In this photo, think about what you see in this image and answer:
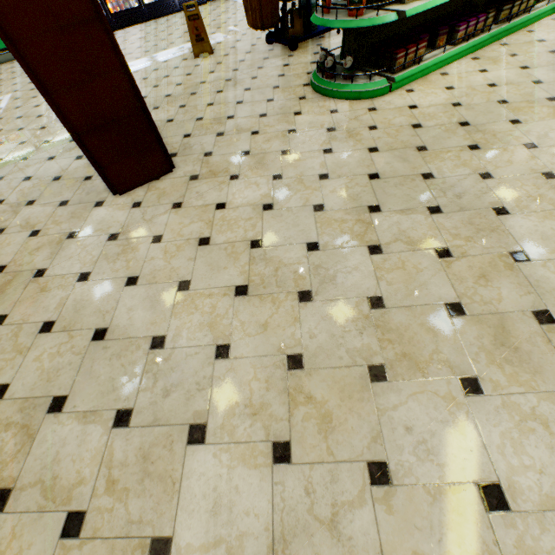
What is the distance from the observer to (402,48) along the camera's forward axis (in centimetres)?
329

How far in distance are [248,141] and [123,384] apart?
2735 mm

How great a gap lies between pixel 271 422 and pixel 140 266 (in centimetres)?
156

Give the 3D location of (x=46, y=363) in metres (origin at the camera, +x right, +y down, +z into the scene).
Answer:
(-1.48, 0.55, 1.78)

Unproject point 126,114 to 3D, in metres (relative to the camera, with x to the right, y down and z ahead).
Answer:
(-1.34, -1.44, 2.46)

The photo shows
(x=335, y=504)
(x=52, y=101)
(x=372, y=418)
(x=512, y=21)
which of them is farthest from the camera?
(x=512, y=21)

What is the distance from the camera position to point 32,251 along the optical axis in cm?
249

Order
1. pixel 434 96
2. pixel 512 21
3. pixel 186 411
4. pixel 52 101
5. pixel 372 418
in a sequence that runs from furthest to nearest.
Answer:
pixel 512 21
pixel 434 96
pixel 52 101
pixel 186 411
pixel 372 418

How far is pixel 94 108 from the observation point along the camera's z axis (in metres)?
2.31

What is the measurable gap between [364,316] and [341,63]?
154 inches

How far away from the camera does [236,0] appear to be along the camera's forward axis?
877cm

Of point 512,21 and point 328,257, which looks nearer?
point 328,257

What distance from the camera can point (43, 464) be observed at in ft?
4.67

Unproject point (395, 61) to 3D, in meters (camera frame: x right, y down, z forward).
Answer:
(1.40, -2.57, 3.30)

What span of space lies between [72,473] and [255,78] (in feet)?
16.8

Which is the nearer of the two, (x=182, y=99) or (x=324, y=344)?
(x=324, y=344)

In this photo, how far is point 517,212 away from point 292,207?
166cm

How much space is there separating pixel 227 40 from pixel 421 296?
23.1ft

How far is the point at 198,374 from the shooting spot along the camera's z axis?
160 centimetres

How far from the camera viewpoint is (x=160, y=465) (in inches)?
53.2

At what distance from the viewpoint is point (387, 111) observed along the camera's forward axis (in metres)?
3.17

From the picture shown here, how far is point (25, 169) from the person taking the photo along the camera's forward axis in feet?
11.5

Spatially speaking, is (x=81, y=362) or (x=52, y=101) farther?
(x=52, y=101)
